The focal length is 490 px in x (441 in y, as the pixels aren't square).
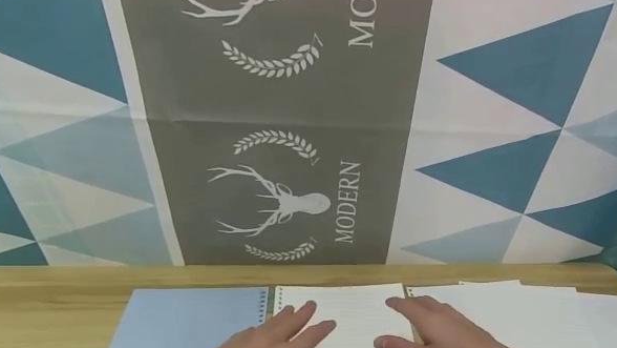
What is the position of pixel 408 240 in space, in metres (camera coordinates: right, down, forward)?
(0.146, 0.106, 0.695)

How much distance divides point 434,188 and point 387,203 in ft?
0.215

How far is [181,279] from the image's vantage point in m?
0.704

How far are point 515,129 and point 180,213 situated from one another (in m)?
0.441

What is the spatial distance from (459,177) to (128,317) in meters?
0.463

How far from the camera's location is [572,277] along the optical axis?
0.681 m

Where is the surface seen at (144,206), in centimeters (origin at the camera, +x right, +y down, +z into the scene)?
(-21.0, 4.9, 66.1)

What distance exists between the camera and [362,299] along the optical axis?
65.4cm

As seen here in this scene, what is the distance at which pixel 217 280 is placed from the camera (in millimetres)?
699

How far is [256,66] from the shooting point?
55.2 cm

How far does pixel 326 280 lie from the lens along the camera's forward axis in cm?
69.1

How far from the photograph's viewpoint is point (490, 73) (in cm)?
54.1

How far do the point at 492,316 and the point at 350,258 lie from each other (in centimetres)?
22.6

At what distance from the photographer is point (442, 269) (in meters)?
0.709

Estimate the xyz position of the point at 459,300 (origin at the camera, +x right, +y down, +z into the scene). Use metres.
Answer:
(0.215, 0.198, 0.657)

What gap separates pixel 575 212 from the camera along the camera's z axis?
25.96 inches

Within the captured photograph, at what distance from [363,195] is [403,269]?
158mm

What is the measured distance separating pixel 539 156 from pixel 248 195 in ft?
1.236
